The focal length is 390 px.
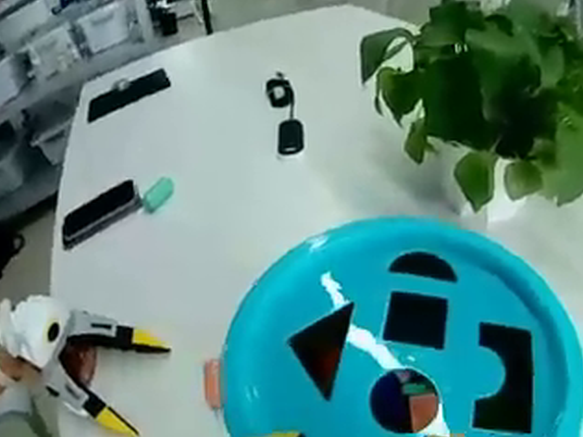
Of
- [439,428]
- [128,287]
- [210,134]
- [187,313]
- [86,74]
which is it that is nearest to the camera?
[439,428]

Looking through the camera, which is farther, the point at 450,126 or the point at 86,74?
the point at 86,74

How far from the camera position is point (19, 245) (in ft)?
6.446

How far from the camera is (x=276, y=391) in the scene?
0.188 meters

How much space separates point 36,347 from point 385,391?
0.361 m

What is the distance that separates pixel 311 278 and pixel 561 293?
0.371 metres

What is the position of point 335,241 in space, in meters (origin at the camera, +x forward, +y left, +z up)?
(0.245, -0.028, -0.015)

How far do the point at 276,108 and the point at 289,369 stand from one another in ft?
2.349

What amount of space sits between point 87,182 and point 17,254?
5.678 ft

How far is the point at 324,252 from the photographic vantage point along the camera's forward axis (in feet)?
0.791

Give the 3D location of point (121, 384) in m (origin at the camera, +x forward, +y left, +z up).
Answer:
(0.407, 0.212, -0.190)

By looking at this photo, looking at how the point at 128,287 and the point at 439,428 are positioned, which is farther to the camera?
the point at 128,287

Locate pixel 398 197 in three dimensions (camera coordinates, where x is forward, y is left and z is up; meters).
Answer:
(0.567, -0.159, 0.033)

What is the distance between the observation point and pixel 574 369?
157 mm

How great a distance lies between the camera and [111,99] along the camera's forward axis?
110.3 cm

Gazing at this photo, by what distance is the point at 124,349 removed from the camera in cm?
42.7

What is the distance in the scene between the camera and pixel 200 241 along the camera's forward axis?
1.837 feet

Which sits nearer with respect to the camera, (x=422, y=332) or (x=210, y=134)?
(x=422, y=332)

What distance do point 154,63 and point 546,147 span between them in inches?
51.60

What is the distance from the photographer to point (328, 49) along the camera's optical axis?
1.096 metres

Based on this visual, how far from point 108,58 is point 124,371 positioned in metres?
1.894

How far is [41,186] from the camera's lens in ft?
6.886

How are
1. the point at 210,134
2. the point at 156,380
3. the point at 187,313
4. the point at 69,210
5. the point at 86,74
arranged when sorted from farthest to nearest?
1. the point at 86,74
2. the point at 210,134
3. the point at 69,210
4. the point at 187,313
5. the point at 156,380
